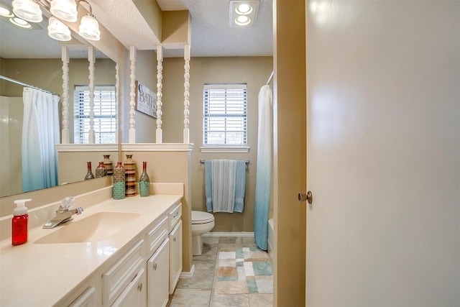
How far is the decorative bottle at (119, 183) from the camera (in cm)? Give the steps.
Edge pixels: (118, 161), (118, 199)
Real span ~ 30.1 cm
Apparent span = 199 - 161 = 38 px
Focal length ~ 190 px
Distance = focal length * real span / apparent span = 190 * 30.1 / 38 = 150.5 cm
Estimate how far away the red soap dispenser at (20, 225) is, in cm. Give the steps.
Edge pixels: (22, 199), (18, 245)
Real span ~ 18.8 cm
Apparent span = sqrt((22 - 18)**2 + (245 - 199)**2) = 46 px
Distance = focal length * real span / apparent span = 190 * 18.8 / 46 = 77.7 cm
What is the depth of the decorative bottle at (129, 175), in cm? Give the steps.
Edge pixels: (128, 154), (131, 196)
Real span ~ 35.8 cm
Apparent span = sqrt((131 - 128)**2 + (196 - 154)**2) = 42 px
Distance = focal length * real span / apparent span = 190 * 35.8 / 42 = 162.0 cm
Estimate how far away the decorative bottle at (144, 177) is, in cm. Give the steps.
Edge pixels: (144, 161), (144, 196)
Real span ~ 30.3 cm
Apparent span = 196 - 161 = 35 px
Distance = focal length * real span / apparent span = 190 * 30.3 / 35 = 164.5 cm
